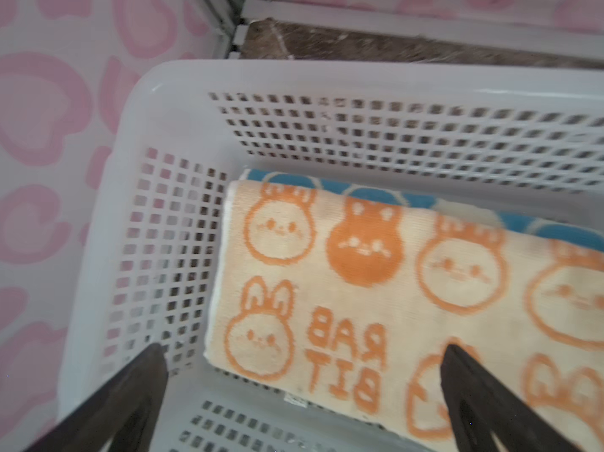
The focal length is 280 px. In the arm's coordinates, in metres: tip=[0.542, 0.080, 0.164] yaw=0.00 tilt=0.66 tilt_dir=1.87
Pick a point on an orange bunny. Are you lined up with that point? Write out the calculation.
Orange bunny: pixel (258, 338)
Spot straight below the gripper: (331, 303)
Gap right in the image ≈ -0.050 m
Gap up in the image ≈ -0.023 m
Image right, in the arm's axes = (cos(yaw), sin(yaw)) = (cos(0.00), sin(0.00)) = (1.000, 0.000)
Image up, in the arm's axes = (-sin(yaw), cos(yaw)) = (0.000, 1.000)
Move = gap right * image right + gap up * image up = -0.050 * (1.000, 0.000) + (-0.023) * (0.000, 1.000) = (-0.050, -0.023) m
Goal = tip + move = (0.542, 0.080) + (-0.050, -0.023) = (0.492, 0.057) m
Length of the move = sqrt((-0.050)^2 + (-0.023)^2) = 0.055 m
Lined up (within 0.02 m)? 0.055 >= 0.02, so no
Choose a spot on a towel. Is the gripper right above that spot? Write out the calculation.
Towel: pixel (351, 282)
Spot straight below the gripper: (331, 303)
Gap right in the image ≈ 0.015 m
Gap up in the image ≈ 0.014 m
Image right, in the arm's axes = (cos(yaw), sin(yaw)) = (cos(0.00), sin(0.00)) = (1.000, 0.000)
Image up, in the arm's axes = (-sin(yaw), cos(yaw)) = (0.000, 1.000)
Move = gap right * image right + gap up * image up = 0.015 * (1.000, 0.000) + 0.014 * (0.000, 1.000) = (0.015, 0.014) m
Goal = tip + move = (0.542, 0.080) + (0.015, 0.014) = (0.557, 0.094) m
Length of the move = sqrt(0.015^2 + 0.014^2) = 0.021 m
Lined up (within 0.02 m)? 0.021 >= 0.02, so no
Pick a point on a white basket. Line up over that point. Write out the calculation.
White basket: pixel (599, 144)
Spot straight below the gripper: (331, 303)
Gap right in the image ≈ 0.147 m
Gap up in the image ≈ 0.084 m
Image right, in the arm's axes = (cos(yaw), sin(yaw)) = (cos(0.00), sin(0.00)) = (1.000, 0.000)
Image up, in the arm's axes = (-sin(yaw), cos(yaw)) = (0.000, 1.000)
Move = gap right * image right + gap up * image up = 0.147 * (1.000, 0.000) + 0.084 * (0.000, 1.000) = (0.147, 0.084) m
Goal = tip + move = (0.542, 0.080) + (0.147, 0.084) = (0.689, 0.164) m
Length of the move = sqrt(0.147^2 + 0.084^2) = 0.169 m
Already lined up (within 0.02 m)? 0.169 >= 0.02, so no
